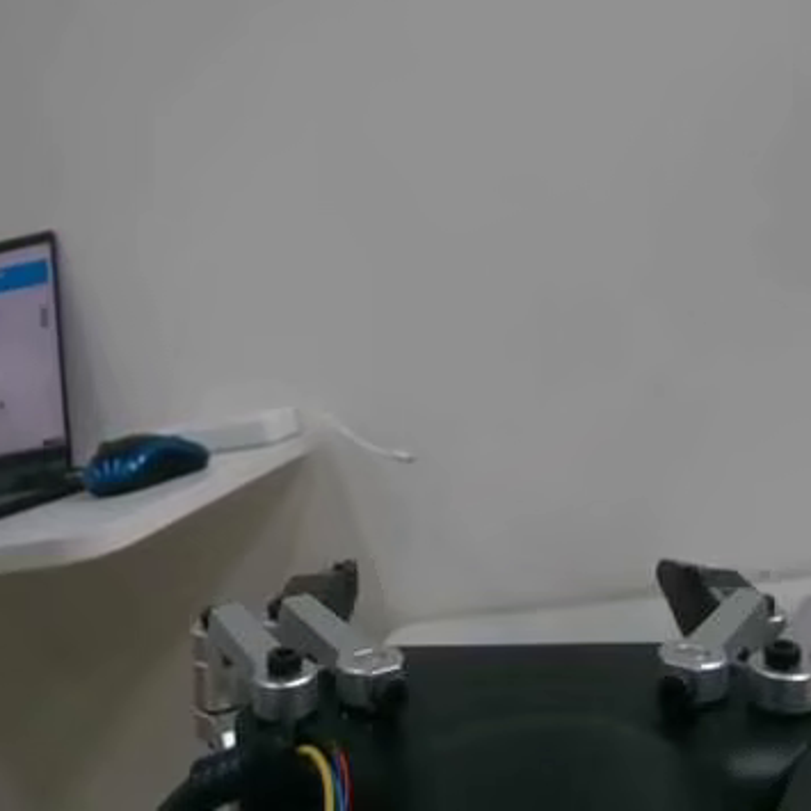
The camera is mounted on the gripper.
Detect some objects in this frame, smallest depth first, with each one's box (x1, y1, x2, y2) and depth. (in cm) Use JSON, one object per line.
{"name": "blue computer mouse", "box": [82, 434, 210, 496], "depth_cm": 53.5}
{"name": "white power strip", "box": [167, 407, 302, 455], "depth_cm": 66.9}

